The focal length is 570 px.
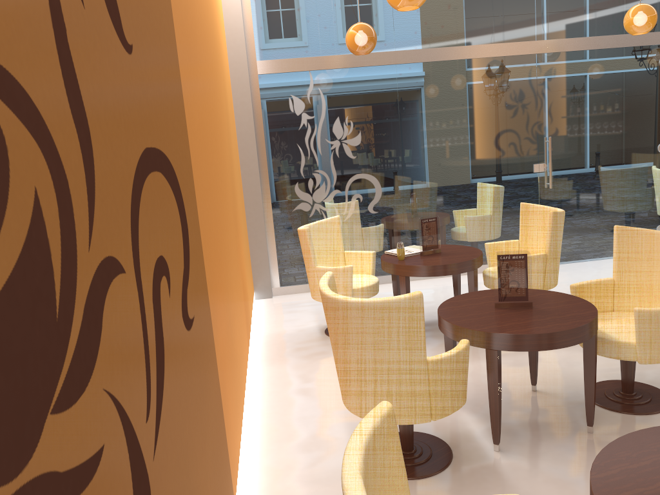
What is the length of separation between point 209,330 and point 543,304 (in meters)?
1.98

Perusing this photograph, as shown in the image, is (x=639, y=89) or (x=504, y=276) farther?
(x=639, y=89)

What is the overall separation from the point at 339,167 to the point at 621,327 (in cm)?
376

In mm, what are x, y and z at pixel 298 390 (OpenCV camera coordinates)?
(-222, 1013, 4057)

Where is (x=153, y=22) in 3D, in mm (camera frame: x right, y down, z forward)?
(-557, -711, 1805)

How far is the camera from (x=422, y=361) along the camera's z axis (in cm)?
264

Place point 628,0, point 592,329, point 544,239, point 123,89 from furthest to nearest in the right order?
1. point 628,0
2. point 544,239
3. point 592,329
4. point 123,89

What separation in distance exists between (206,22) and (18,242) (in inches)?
137

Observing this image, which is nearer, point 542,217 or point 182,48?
point 182,48

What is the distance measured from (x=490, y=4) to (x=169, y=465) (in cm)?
634

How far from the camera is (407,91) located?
645 cm

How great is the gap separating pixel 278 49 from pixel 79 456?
5.94 meters

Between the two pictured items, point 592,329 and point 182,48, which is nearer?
point 182,48

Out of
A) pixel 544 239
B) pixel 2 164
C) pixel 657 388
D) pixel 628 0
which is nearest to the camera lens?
pixel 2 164

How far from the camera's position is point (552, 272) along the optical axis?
473cm

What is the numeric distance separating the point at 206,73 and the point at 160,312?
2.33m

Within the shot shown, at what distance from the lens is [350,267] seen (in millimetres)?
4787

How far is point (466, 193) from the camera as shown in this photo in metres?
6.73

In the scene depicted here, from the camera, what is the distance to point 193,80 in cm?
273

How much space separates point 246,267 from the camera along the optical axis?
18.1ft

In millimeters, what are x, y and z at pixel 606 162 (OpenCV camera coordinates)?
(3310, -1023, 6850)

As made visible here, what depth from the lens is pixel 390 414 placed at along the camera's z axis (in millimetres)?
1489

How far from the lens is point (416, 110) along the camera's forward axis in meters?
6.50
